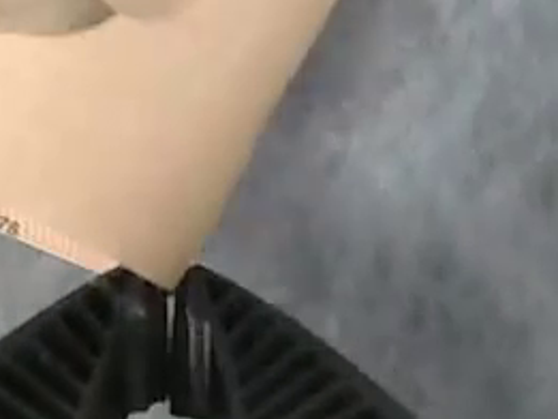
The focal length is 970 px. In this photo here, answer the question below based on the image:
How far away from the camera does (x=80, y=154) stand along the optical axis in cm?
11.9

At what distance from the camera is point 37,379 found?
0.106 m

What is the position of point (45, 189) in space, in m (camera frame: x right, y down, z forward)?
(-0.029, -0.002, 0.118)

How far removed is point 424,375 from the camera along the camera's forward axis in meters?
0.192

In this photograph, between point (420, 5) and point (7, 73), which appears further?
point (420, 5)

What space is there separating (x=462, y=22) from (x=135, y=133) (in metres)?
0.099

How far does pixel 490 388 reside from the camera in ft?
0.635

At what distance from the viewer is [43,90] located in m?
0.115

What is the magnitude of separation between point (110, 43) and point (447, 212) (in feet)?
0.320

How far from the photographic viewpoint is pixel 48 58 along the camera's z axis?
0.376ft

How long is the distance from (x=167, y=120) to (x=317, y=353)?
35 millimetres

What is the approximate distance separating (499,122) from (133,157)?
0.099m

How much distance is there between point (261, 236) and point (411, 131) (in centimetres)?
3.7

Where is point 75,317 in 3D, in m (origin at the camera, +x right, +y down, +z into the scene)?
(-0.025, 0.013, 0.117)

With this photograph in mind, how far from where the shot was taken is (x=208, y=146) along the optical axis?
0.129 metres

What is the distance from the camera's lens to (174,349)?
12.6 centimetres

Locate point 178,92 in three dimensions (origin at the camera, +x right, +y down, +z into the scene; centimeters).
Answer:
(-1.3, -1.5, 12.3)

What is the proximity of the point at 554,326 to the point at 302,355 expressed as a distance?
101 millimetres

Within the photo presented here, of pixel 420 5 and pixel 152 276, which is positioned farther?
pixel 420 5

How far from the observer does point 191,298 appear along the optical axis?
124 millimetres
